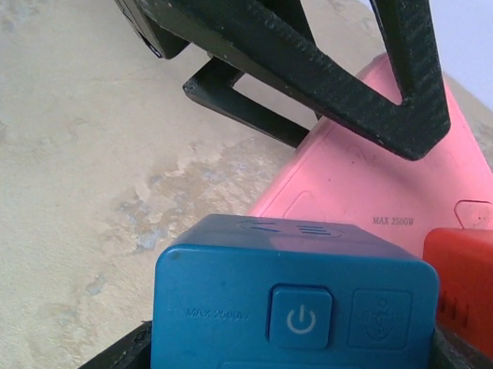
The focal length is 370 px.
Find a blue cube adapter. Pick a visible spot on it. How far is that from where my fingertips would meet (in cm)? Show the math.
Where the fingertips would meet: pixel (288, 342), depth ~ 9.6 cm
Blue cube adapter: pixel (292, 324), depth ~ 7.1 cm
Ahead = object depth - fingertip depth = 7.1 - 9.6 = -2.5 cm
Right of the fingertips ~ 0.1 cm
Down from the fingertips ~ -1.2 cm
Total distance = sqrt(ahead**2 + right**2 + down**2) = sqrt((-2.5)**2 + 0.1**2 + (-1.2)**2) = 2.8 cm
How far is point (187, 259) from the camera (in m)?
0.070
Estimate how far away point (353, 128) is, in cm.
9.2
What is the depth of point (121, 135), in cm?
29.6
